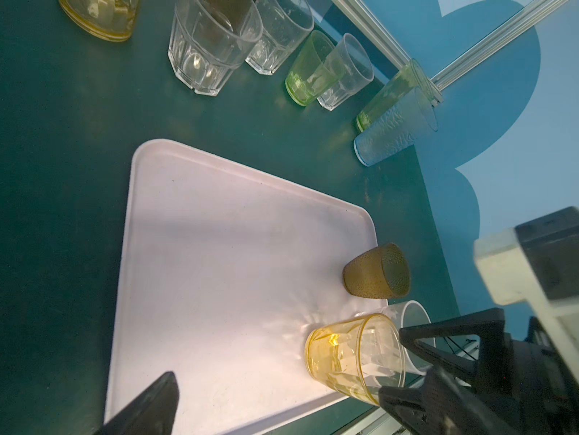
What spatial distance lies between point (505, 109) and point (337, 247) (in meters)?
0.650

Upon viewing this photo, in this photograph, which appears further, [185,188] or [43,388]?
[185,188]

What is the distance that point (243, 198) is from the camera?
300 mm

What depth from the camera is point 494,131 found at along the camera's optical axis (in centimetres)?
65.9

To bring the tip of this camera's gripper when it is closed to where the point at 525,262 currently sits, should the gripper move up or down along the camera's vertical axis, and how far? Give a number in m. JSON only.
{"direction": "up", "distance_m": 0.039}

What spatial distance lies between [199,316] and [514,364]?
240 millimetres

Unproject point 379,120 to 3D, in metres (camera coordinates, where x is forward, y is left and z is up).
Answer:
(0.479, -0.175, 0.171)

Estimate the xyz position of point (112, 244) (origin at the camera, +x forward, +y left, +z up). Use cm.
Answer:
(20.7, 14.6, -2.2)

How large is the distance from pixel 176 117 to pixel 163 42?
0.305 ft

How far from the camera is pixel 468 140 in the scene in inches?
27.68

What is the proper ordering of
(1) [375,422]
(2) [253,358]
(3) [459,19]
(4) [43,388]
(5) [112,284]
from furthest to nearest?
(3) [459,19] → (1) [375,422] → (2) [253,358] → (5) [112,284] → (4) [43,388]

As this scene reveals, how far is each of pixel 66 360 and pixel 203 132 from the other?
0.232 metres

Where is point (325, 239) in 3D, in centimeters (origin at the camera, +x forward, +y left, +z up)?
(36.8, -5.6, -3.4)

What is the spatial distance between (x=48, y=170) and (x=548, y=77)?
951 mm

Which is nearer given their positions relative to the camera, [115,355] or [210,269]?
[115,355]

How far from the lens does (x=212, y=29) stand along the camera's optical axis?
0.826ft

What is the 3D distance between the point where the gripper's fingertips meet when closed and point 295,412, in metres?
0.215

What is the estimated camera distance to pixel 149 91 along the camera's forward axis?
275 mm

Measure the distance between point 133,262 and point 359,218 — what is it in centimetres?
35.2

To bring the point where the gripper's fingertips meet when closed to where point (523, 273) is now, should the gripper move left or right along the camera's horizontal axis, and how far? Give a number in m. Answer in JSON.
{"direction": "right", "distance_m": 0.111}

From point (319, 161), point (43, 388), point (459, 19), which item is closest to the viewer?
point (43, 388)

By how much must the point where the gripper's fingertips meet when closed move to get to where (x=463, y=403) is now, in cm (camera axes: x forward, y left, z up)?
(-2.4, -4.8, 0.8)

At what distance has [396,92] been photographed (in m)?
0.490

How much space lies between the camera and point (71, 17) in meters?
0.249

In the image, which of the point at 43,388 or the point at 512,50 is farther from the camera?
the point at 512,50

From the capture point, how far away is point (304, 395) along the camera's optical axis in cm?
26.4

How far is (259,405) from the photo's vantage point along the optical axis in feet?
0.758
